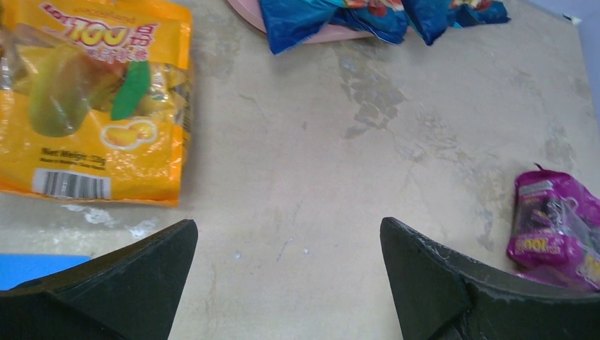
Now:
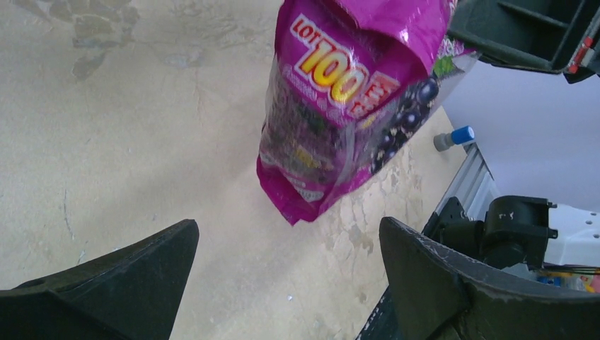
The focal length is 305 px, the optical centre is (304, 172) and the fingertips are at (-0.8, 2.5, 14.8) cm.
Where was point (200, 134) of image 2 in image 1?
[393, 208]
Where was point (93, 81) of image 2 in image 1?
[352, 142]
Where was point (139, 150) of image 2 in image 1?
[353, 197]
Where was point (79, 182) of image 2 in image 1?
[313, 196]
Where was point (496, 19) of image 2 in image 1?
out of view
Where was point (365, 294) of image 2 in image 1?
out of view
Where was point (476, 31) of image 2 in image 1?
out of view
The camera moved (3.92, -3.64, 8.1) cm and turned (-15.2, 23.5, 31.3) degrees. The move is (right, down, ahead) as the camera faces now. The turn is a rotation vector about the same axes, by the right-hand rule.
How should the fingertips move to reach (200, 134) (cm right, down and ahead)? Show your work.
Same point in image 1: (393, 208)
Lens distortion: small
With the camera's turn undone = (393, 208) rotated by (15.2, -23.5, -31.3) degrees = (255, 112)
Parallax in x = 255 − 200 = 55 px
Pixels from centre = 255 − 304 = -49 px
Depth = (focal length × move right − pixels from centre × move ahead) / parallax = (305 × 3.92 − (-49) × 8.1) / 55 = (1195.6 − (-396.9)) / 55 = 1592.5 / 55 = 29.0 cm
Right of the camera = (x − centre x) × depth / focal length = (200 − 304) × 29.0 / 305 = -9.9 cm
Down from the camera = (y − centre y) × depth / focal length = (134 − 172) × 29.0 / 305 = -3.6 cm
Offset = (right, down, depth) − fingertips = (-9.9, -3.6, 29.0) − (-0.8, 2.5, 14.8) = (-9.1, -6.1, 14.2) cm
Between the fingers? no
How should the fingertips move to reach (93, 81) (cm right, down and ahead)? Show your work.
Same point in image 1: (352, 142)
Lens distortion: small
With the camera's turn undone = (352, 142) rotated by (15.2, -23.5, -31.3) degrees = (180, 69)
Parallax in x = 180 − 93 = 87 px
Pixels from centre = 180 − 304 = -124 px
Depth = (focal length × move right − pixels from centre × move ahead) / parallax = (305 × 3.92 − (-124) × 8.1) / 87 = (1195.6 − (-1004.4)) / 87 = 2200 / 87 = 25.3 cm
Right of the camera ≈ -17.7 cm
Down from the camera ≈ -7.7 cm
Offset = (right, down, depth) − fingertips = (-17.7, -7.7, 25.3) − (-0.8, 2.5, 14.8) = (-16.9, -10.2, 10.5) cm
Between the fingers? no
